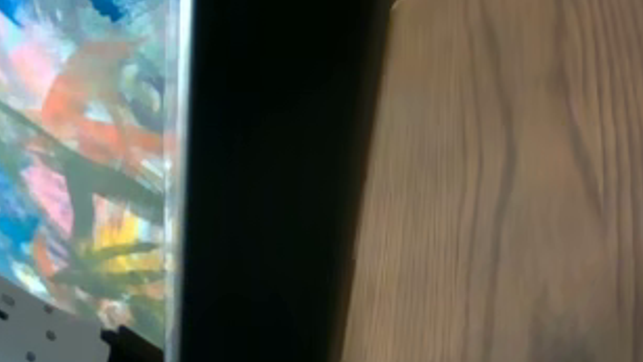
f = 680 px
> Estimate depth: the spot at pixel (516, 172). A rough figure will do.
46 cm
> dist the spot at pixel (476, 319) to the spot at pixel (97, 335)? A rough figure will do.
22 cm
> How far away from the viewer does the spot at pixel (162, 72) sit? A rough figure will do.
94 cm
> Check: the spot at pixel (495, 111) nearer than 95 cm to camera? Yes or no?
yes
> the spot at pixel (86, 247) further from lens than the spot at pixel (476, 319)
Yes or no?
yes
> Roughly how far is the spot at pixel (495, 111) from the spot at pixel (516, 172) in the actual scene? A rough figure will do.
7 cm
> Please tell me the depth of the spot at pixel (97, 335) as seen from the camera. A rough figure will do.
37 cm
